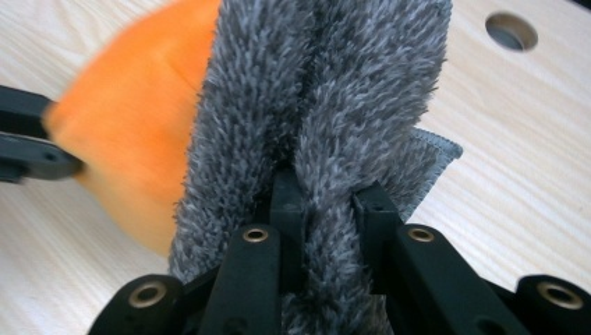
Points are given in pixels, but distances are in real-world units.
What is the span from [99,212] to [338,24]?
18.5 cm

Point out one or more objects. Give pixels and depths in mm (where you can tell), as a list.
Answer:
- grey cloth [328,90]: 81 mm
- orange plush [131,126]

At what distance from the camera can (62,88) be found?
221 mm

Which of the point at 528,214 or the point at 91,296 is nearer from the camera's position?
the point at 91,296

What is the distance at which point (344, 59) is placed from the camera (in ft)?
0.257

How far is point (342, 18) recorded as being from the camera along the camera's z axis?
7.6 cm

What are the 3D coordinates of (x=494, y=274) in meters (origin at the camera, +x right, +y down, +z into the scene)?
(0.129, 0.068, 0.194)

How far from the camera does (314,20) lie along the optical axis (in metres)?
0.078

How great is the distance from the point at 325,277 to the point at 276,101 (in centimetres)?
4.8

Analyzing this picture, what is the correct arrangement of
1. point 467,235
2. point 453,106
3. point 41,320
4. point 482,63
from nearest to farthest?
1. point 41,320
2. point 467,235
3. point 453,106
4. point 482,63

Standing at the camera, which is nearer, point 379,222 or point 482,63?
point 379,222

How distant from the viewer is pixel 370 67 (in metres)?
0.077

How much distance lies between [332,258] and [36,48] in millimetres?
285

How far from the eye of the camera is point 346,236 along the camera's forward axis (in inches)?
3.12

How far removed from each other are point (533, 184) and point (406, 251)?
218 mm

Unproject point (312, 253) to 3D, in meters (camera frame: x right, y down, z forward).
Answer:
(0.005, 0.022, 0.080)

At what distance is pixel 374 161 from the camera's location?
3.35 inches

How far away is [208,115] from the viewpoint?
3.21 inches
